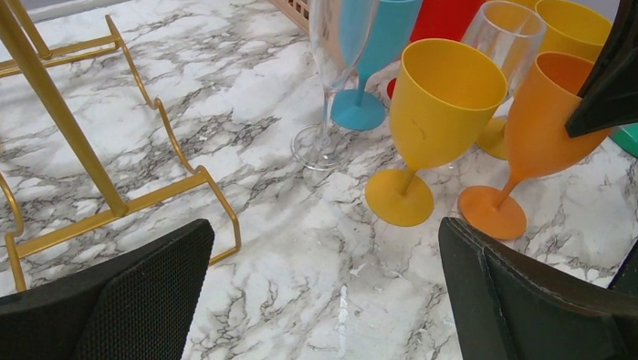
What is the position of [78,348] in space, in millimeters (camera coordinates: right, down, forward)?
(-45, 31, 76)

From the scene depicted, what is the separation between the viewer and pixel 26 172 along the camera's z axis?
0.399m

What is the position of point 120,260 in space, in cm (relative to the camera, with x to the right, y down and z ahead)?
(-5.0, 2.0, 10.3)

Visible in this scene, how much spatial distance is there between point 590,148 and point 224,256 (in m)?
0.323

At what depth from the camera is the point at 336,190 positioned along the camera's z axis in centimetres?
42.0

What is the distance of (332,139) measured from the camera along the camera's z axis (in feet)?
1.516

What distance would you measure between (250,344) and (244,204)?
0.135 m

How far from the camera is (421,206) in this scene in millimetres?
415

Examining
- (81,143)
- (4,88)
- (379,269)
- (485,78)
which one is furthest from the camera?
(4,88)

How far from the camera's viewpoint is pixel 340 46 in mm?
328

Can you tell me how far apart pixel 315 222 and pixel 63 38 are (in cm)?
42.4

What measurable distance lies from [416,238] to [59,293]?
0.347m

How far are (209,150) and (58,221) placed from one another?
15.1 centimetres

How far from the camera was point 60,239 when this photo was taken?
1.017ft

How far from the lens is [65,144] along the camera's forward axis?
1.392 ft

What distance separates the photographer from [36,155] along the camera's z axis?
412 mm

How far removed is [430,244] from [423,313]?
72 mm

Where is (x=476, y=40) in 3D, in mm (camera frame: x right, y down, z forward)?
(137, -121, 331)

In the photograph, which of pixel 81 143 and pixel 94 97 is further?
pixel 94 97

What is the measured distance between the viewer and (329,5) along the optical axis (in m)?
0.302

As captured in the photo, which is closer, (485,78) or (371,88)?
(485,78)

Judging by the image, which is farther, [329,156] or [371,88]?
[371,88]

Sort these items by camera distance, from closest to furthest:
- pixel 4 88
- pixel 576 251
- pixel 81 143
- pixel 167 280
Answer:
pixel 167 280 < pixel 81 143 < pixel 576 251 < pixel 4 88
